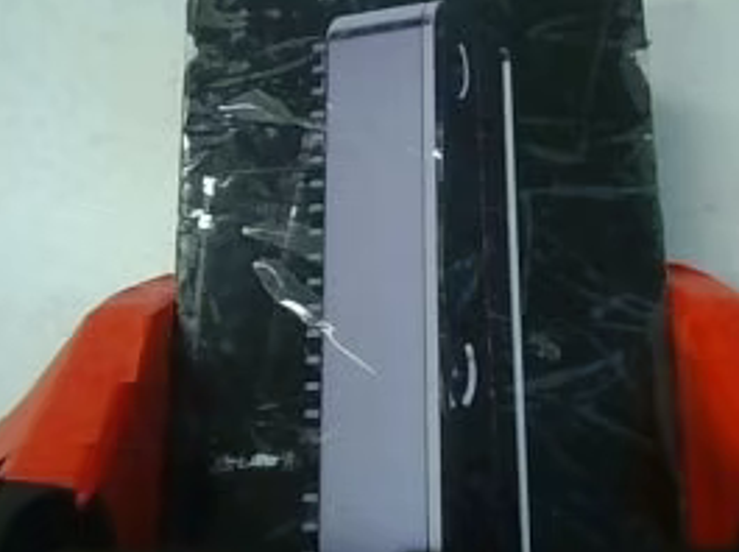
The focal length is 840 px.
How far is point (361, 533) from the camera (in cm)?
9.7
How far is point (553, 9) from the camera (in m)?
0.11
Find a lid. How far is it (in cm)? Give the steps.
Location: (422, 202)
Edge pixels: (179, 273), (661, 247)
Size in pixels = √((661 - 179)² + (273 - 247)²) = 483 px
Physical size ≈ 6.1 cm
Distance from the camera = focal length × physical size / size in pixels = 840 × 6.1 / 483 = 10.6 cm
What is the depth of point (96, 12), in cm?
13.8
